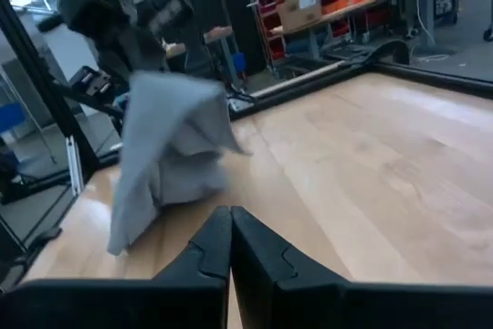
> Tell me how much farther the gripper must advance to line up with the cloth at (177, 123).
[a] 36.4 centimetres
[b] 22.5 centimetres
[b] 22.5 centimetres
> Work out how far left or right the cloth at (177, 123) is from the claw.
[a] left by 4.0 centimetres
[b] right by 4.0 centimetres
[a] left by 4.0 centimetres
